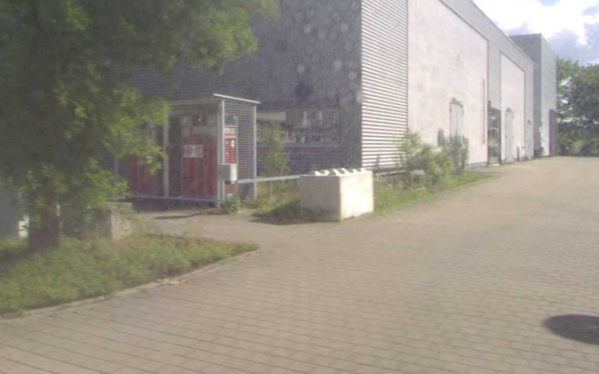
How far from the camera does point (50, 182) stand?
21.0 ft

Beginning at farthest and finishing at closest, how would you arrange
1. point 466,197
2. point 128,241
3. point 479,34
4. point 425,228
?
1. point 479,34
2. point 466,197
3. point 425,228
4. point 128,241

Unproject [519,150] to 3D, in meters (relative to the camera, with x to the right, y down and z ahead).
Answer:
(17.14, -2.84, 47.83)

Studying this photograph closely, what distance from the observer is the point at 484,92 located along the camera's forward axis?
113 ft

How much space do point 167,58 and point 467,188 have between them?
41.0 feet

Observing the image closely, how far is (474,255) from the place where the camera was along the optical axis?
7.88 metres

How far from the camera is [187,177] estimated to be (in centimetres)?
1265

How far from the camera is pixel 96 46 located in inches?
238

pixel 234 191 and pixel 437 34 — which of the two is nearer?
pixel 234 191

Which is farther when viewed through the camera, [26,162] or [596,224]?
[596,224]

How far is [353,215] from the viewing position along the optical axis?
428 inches

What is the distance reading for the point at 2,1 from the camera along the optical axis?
14.9 ft

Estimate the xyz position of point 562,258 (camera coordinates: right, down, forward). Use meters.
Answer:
(3.25, 0.84, 7.73)

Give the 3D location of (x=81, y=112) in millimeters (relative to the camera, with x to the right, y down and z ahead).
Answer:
(-2316, -761, 6083)

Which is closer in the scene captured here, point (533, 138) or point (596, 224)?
point (596, 224)

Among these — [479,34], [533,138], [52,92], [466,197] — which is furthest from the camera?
[533,138]

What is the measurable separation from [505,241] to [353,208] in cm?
282

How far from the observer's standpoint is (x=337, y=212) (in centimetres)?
1049

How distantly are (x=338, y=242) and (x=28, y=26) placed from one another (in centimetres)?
496

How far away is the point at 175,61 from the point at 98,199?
2148 mm

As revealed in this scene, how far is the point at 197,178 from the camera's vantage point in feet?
41.2

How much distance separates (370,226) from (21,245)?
5403 millimetres

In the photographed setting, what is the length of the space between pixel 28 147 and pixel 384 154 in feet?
45.7
